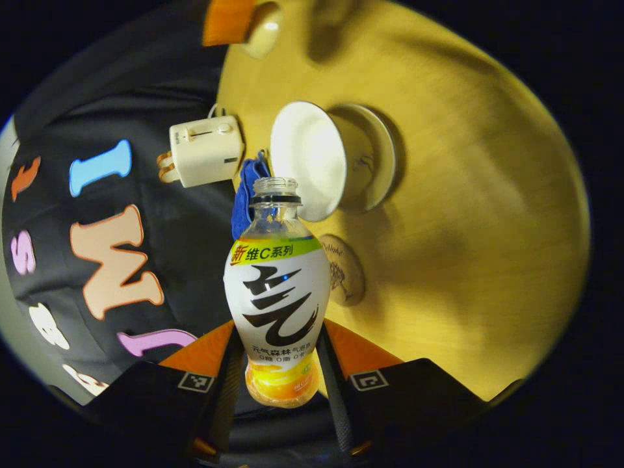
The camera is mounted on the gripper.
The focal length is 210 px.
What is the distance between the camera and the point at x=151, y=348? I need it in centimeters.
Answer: 44.9 cm
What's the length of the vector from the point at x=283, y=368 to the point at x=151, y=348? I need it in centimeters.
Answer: 72.5 cm
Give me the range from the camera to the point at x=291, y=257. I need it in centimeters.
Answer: 9.3 cm
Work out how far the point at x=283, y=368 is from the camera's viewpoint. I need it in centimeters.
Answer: 10.0 cm
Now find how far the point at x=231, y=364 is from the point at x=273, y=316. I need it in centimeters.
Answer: 3.8 cm
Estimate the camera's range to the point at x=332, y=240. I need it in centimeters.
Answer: 21.4 cm
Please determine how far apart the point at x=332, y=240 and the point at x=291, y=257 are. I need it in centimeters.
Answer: 12.5 cm
